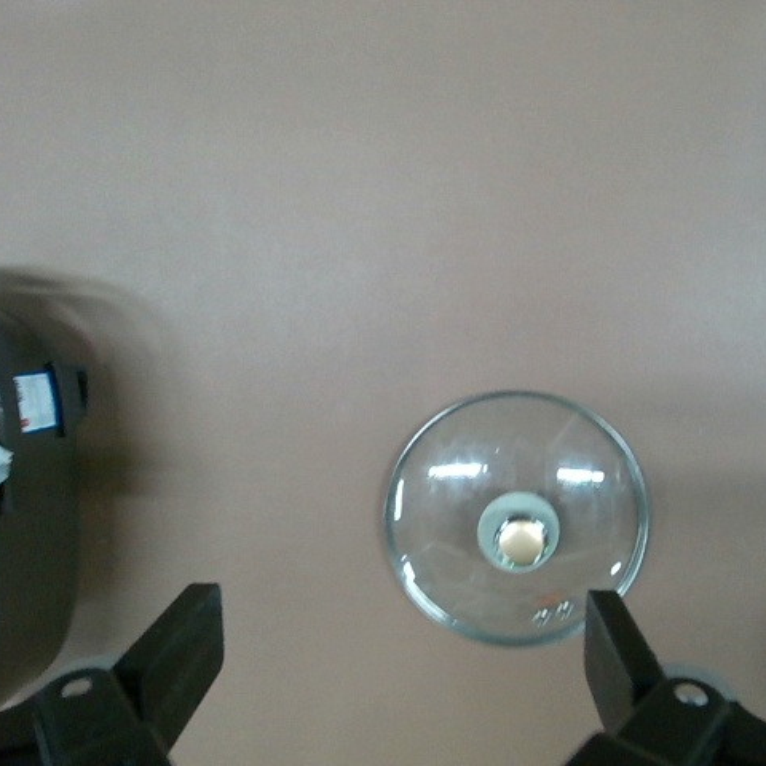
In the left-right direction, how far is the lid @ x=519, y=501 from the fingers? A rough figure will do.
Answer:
Something like 3 inches right.
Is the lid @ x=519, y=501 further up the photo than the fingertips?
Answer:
Yes.
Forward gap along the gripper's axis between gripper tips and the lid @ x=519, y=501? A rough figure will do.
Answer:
About 14 inches along the axis.
